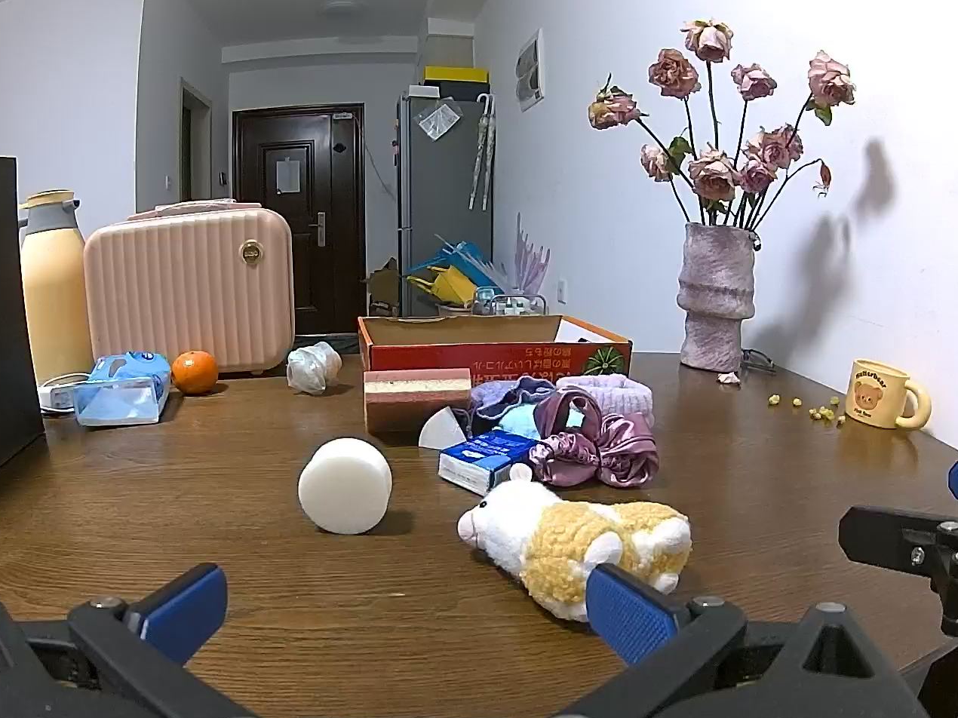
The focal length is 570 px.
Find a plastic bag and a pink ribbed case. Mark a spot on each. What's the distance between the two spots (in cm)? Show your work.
Plastic bag: pixel (312, 370), depth: about 67.3 cm
Pink ribbed case: pixel (174, 281), depth: about 71.7 cm
Difference in the image plane: about 24.7 cm
Depth difference = 71.7 - 67.3 = 4.4 cm
Distance = sqrt(difference in the image plane^2 + depth difference^2) = sqrt(24.7^2 + 4.4^2) = 25.1 cm
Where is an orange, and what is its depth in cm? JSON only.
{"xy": [194, 370], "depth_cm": 68.9}
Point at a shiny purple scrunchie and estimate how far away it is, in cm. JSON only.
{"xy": [614, 448], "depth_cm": 43.6}
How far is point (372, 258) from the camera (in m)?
4.948
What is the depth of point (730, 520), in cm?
38.0
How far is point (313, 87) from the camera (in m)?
4.292
